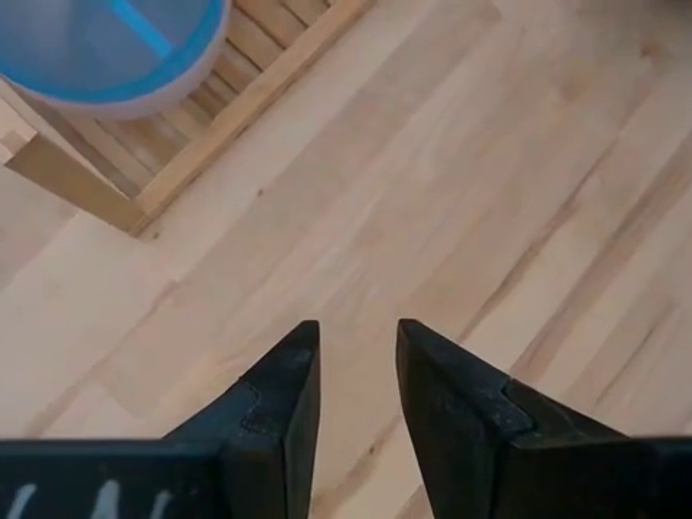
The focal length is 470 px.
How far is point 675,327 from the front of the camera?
0.40 meters

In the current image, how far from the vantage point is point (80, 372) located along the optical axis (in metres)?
0.32

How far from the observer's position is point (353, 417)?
0.35 meters

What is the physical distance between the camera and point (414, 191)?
37.8cm

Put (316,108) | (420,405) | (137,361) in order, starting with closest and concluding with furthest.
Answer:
(420,405) < (137,361) < (316,108)

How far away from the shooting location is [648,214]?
40.6cm

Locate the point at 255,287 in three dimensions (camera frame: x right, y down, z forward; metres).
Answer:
(-0.068, 0.021, 0.349)

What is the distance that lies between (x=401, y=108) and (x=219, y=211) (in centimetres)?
16.9

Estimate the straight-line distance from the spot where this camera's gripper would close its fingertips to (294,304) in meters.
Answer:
0.25

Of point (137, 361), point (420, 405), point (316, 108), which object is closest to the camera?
point (420, 405)

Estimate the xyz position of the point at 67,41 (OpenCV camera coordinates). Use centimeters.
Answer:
(-19.8, -15.5, 31.9)

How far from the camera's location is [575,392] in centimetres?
37.5

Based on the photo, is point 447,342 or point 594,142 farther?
point 594,142

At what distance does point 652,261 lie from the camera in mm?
400

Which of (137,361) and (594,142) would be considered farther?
(594,142)

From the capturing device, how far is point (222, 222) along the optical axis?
35.2 centimetres

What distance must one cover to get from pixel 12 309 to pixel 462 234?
0.34 m

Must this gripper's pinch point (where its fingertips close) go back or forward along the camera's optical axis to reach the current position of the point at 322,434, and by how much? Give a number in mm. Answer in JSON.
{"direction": "forward", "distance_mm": 232}

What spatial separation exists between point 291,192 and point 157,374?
0.17 m

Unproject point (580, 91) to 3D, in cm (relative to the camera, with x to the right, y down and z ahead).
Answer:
(20.2, -14.5, 41.3)

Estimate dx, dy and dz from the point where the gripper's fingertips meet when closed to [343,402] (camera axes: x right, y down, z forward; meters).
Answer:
(-0.006, 0.087, 0.237)

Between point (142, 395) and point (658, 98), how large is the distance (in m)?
0.49

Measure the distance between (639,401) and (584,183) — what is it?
0.18 m

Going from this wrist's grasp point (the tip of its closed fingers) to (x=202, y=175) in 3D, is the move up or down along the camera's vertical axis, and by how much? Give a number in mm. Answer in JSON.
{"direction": "up", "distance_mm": 85}

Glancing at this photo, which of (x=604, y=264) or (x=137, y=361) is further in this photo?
(x=604, y=264)

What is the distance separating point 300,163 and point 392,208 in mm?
81

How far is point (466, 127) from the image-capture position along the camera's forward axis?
39.3 centimetres
